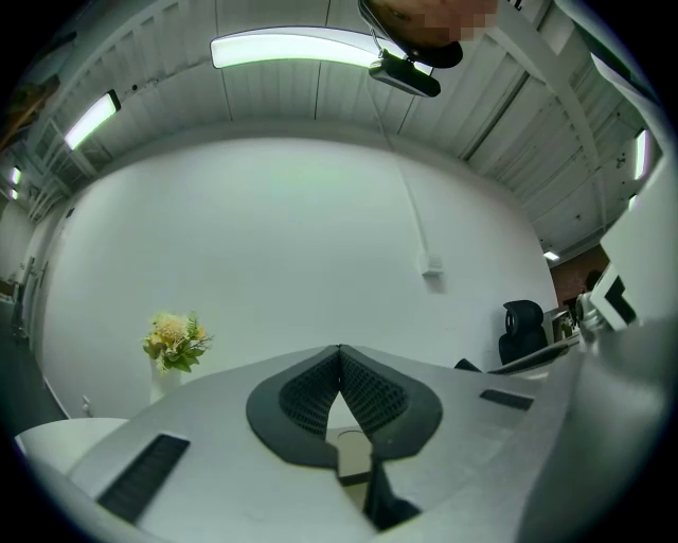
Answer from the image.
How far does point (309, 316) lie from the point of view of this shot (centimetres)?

Looks like 49.9 cm.

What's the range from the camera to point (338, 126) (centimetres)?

100.2 cm from the camera.

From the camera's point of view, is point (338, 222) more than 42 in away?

No.

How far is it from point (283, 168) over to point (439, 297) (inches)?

38.2 in or so.

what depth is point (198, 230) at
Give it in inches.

The camera is 21.5 in from point (198, 230).

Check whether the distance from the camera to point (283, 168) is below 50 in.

Yes.

